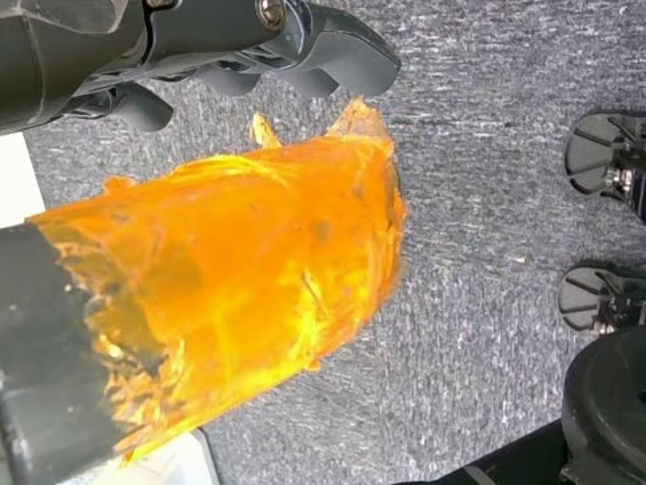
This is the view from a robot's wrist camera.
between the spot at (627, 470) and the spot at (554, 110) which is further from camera The spot at (554, 110).
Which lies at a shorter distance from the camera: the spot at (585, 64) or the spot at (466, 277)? The spot at (585, 64).
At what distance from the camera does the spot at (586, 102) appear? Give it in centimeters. 73.8 cm.
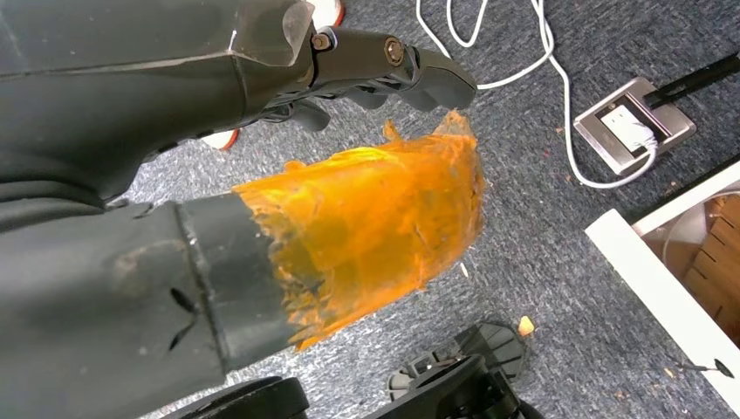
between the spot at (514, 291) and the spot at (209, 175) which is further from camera The spot at (209, 175).
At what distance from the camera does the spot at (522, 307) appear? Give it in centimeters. 62.6 cm.
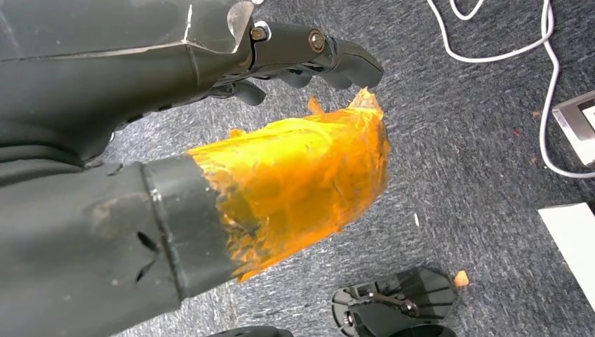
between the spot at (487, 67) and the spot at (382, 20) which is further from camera The spot at (382, 20).
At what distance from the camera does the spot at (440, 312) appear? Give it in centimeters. 57.2 cm.
